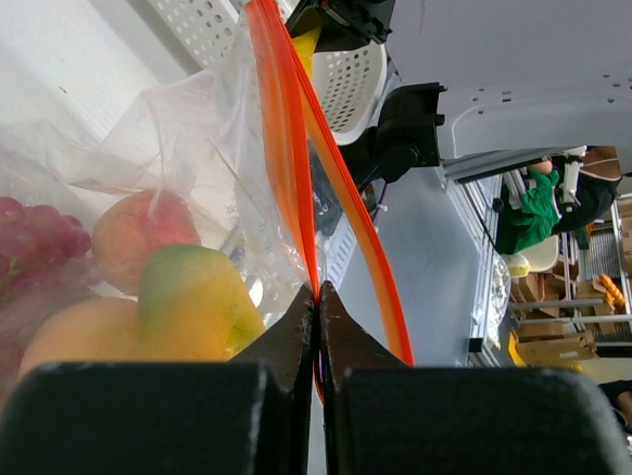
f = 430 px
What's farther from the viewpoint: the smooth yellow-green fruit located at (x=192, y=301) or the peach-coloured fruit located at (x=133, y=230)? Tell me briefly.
Looks like the peach-coloured fruit.
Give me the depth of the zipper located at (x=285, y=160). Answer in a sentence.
It's 5.3 inches away.
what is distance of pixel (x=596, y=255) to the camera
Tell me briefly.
Looks like 154.5 inches.
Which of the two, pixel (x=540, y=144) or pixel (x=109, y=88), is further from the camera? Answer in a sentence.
Pixel (x=540, y=144) lies farther out.
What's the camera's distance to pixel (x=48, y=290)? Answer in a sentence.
That's 9.6 inches.
